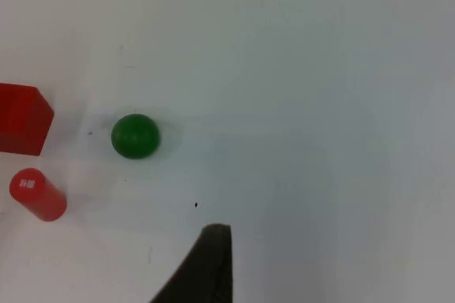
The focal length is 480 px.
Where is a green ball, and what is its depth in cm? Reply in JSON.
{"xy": [135, 136], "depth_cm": 44.1}
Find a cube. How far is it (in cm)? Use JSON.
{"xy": [23, 117], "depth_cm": 43.1}
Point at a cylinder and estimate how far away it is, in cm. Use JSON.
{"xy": [35, 195], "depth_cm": 38.8}
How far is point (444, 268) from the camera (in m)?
0.427
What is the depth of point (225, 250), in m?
0.099
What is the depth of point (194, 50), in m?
0.534
